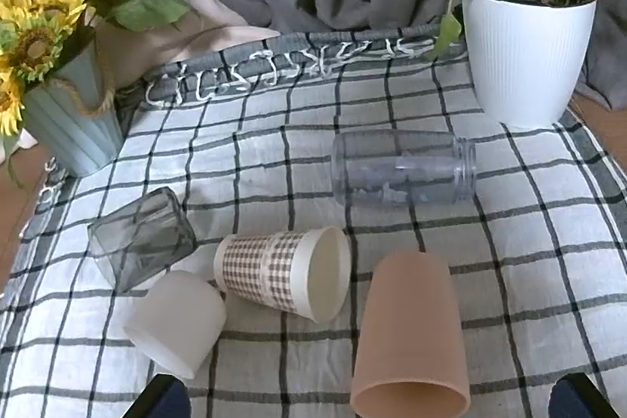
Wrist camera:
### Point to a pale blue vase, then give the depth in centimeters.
(76, 122), 47 centimeters

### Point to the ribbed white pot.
(529, 62)

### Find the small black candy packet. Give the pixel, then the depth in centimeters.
no small black candy packet visible

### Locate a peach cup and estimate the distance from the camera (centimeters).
(412, 341), 27 centimeters

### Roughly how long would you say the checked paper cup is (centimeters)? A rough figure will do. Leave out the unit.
11

